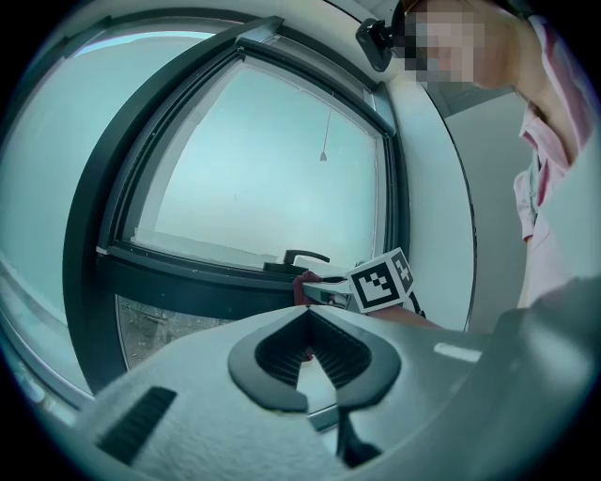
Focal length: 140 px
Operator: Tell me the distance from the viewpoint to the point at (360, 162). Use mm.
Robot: 560
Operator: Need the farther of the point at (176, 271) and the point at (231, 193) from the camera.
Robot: point at (231, 193)
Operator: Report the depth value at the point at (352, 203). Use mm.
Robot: 516
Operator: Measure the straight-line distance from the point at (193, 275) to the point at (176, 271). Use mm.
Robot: 34
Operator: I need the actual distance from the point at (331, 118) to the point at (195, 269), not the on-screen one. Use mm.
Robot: 714
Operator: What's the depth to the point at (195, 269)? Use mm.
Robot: 227
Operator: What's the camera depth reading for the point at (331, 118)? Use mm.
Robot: 502
